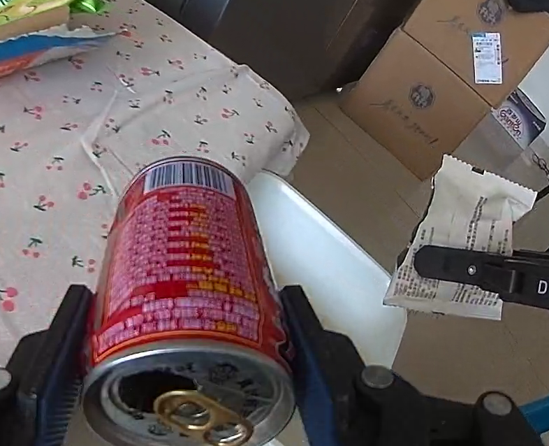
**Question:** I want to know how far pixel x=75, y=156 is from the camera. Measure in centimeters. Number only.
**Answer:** 25.9

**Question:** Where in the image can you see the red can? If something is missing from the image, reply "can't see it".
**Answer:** x=187, y=306

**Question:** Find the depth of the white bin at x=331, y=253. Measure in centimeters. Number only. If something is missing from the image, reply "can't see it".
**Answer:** 44.4

